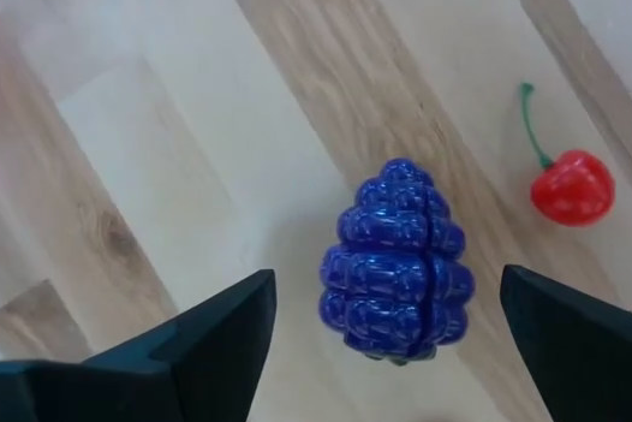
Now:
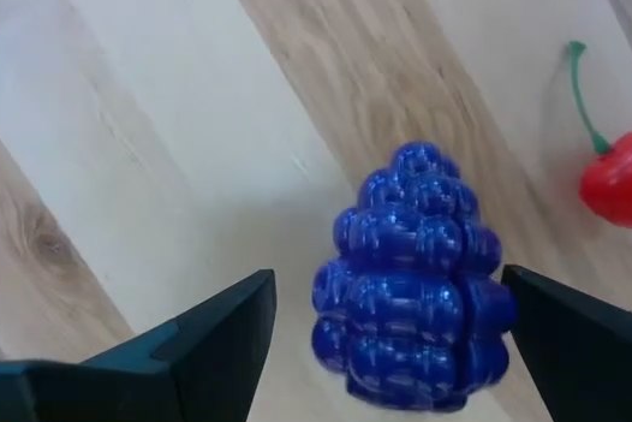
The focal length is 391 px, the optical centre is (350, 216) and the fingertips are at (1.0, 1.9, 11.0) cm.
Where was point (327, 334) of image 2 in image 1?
[331, 301]
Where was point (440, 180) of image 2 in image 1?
[414, 186]
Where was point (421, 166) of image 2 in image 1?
[401, 176]
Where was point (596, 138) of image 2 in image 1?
[542, 156]
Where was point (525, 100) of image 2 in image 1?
[488, 127]
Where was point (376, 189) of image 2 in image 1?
[367, 193]
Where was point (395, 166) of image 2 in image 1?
[383, 176]
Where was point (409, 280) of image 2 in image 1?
[390, 257]
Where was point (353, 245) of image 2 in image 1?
[349, 233]
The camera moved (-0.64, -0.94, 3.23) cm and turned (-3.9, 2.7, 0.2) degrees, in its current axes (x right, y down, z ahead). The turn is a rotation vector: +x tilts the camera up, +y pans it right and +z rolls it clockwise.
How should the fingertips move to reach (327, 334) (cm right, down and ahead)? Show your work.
Match in image 1: (331, 301)
Lens distortion: small
Without the rotation = (331, 301) rotated by (3.9, -2.7, -0.2) degrees = (313, 274)
Parallax in y = 274 - 334 = -60 px
Pixels from centre = 274 - 216 = 58 px
Depth = (focal length * move down - pixels from centre * move ahead) / parallax = (391 * (-0.94) - 58 * 3.23) / (-60) = (-367.54 - 187.34) / (-60) = -554.88 / (-60) = 9.2 cm
Right of the camera = (x - centre x) * depth / focal length = (327 - 350) * 9.2 / 391 = -0.5 cm
Down from the camera = (y - centre y) * depth / focal length = (334 - 216) * 9.2 / 391 = 2.8 cm
From the fingertips = (right, down, depth) - fingertips = (-0.5, 2.8, 9.2) - (1.0, 1.9, 11.0) = (-1.5, 0.9, -1.8) cm
Between the fingers? yes
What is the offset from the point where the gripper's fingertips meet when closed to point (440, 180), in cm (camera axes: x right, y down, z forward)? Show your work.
Match in image 1: (414, 186)
Lens distortion: small
Without the rotation = (414, 186) rotated by (3.9, -2.7, -0.2) degrees = (395, 159)
Parallax in x = 395 - 440 = -45 px
Pixels from centre = 395 - 350 = 45 px
Depth = (focal length * move right - pixels from centre * move ahead) / parallax = (391 * (-0.64) - 45 * 3.23) / (-45) = (-250.24 - 145.35) / (-45) = -395.59 / (-45) = 8.8 cm
Right of the camera = (x - centre x) * depth / focal length = (440 - 350) * 8.8 / 391 = 2.0 cm
Down from the camera = (y - centre y) * depth / focal length = (180 - 216) * 8.8 / 391 = -0.8 cm
From the fingertips = (right, down, depth) - fingertips = (2.0, -0.8, 8.8) - (1.0, 1.9, 11.0) = (1.0, -2.7, -2.2) cm
Between the fingers? no
